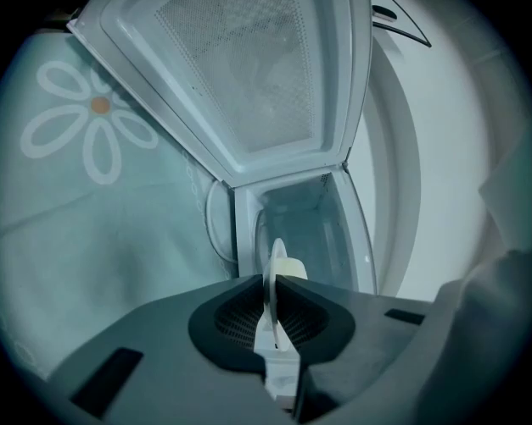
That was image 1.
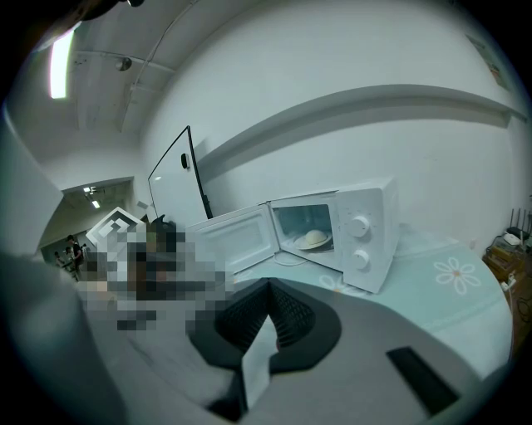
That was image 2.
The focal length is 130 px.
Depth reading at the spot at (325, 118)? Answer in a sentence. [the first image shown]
I'd estimate 140 mm.

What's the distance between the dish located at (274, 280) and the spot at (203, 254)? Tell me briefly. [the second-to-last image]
Approximately 133 mm.

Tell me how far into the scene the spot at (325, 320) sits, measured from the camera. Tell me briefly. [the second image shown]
Roughly 49 mm.

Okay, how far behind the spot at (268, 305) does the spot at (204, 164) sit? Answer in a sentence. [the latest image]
The spot at (204, 164) is 1029 mm farther back.

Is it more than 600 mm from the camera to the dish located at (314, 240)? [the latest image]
no

